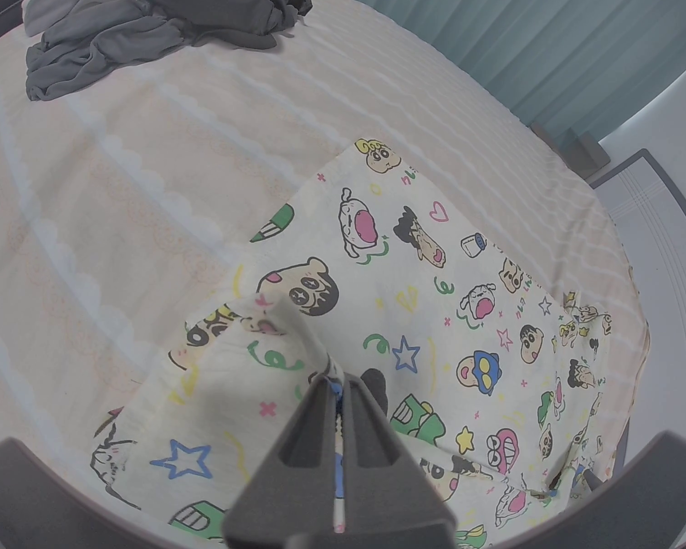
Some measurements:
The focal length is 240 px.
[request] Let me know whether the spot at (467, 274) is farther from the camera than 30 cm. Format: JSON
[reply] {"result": false}
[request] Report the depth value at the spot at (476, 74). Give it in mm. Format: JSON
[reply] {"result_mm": 906}
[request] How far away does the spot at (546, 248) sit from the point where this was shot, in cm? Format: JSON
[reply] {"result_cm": 33.9}
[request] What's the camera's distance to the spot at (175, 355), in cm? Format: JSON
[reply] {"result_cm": 10.4}
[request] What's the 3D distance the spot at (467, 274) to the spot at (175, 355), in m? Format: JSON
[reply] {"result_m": 0.236}
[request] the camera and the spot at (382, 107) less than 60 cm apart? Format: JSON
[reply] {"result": true}
